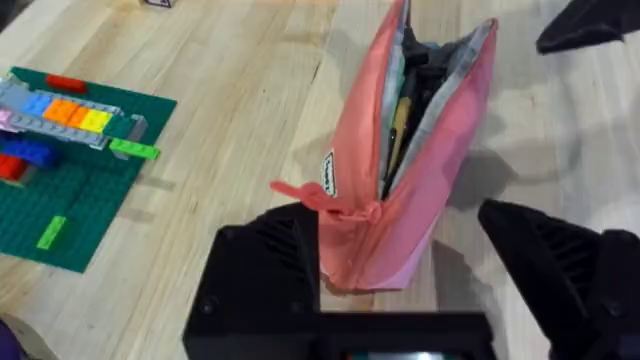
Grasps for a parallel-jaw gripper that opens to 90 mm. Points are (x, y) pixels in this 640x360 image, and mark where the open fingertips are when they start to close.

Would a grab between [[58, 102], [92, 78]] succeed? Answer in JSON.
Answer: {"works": true}

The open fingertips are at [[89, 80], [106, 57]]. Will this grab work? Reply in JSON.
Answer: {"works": false, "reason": "misses"}

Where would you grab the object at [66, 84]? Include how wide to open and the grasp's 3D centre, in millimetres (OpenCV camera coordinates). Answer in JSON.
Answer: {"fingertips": [[57, 101], [76, 76]], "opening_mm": 31, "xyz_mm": [-226, -86, 329]}

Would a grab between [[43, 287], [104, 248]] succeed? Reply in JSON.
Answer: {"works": false, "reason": "misses"}

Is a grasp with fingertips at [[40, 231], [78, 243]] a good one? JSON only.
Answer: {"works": true}

